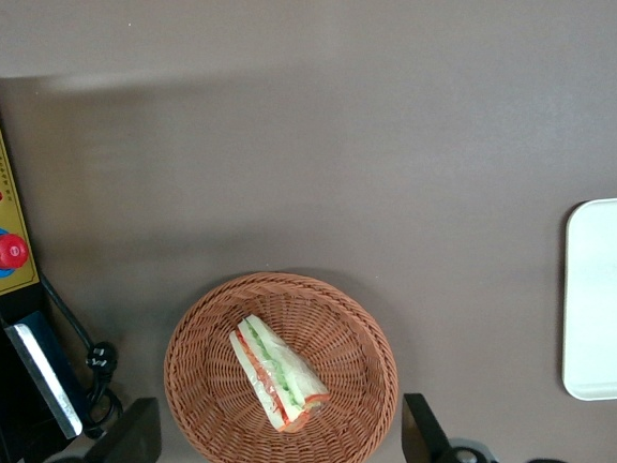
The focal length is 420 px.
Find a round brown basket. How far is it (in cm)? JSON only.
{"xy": [359, 419], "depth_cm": 55.9}
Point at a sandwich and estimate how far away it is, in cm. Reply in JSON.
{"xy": [276, 371], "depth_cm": 47.6}
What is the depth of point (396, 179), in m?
0.514
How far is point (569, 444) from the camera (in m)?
0.574
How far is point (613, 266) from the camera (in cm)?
52.1
